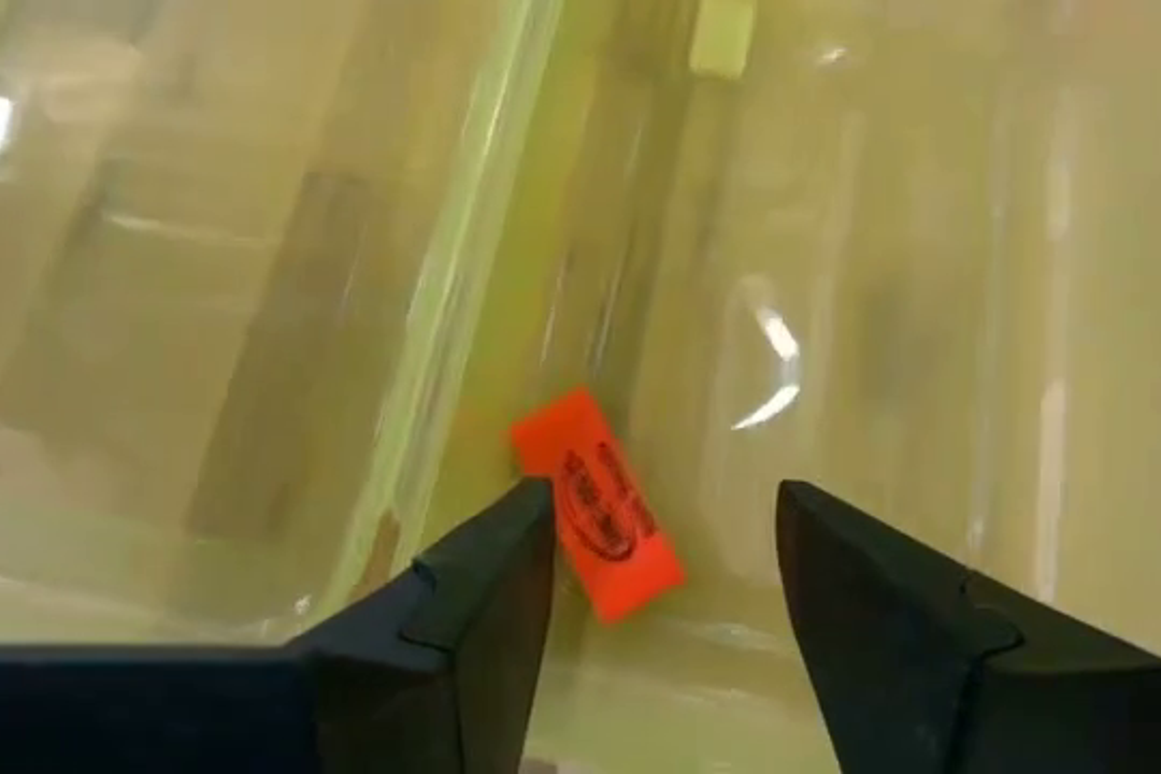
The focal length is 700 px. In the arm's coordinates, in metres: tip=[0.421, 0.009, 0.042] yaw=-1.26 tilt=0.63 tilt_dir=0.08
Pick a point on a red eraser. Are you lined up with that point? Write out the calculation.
Red eraser: pixel (600, 506)
Where the gripper would land if it went straight down: (627, 534)
Gap right in the picture ≈ -0.005 m
Gap up in the picture ≈ 0.006 m
Picture right, in the arm's axes = (cos(yaw), sin(yaw)) = (cos(-1.26), sin(-1.26)) = (0.306, -0.952)
Picture up, in the arm's axes = (-sin(yaw), cos(yaw)) = (0.952, 0.306)
Move = gap right × picture right + gap up × picture up = -0.005 × (0.306, -0.952) + 0.006 × (0.952, 0.306) = (0.004, 0.007) m
New position = tip + move = (0.421, 0.009) + (0.004, 0.007) = (0.425, 0.016) m
Distance to move = √(0.004² + 0.007²) = 0.008 m
Lined up (within 0.02 m)? 0.008 < 0.02, so yes
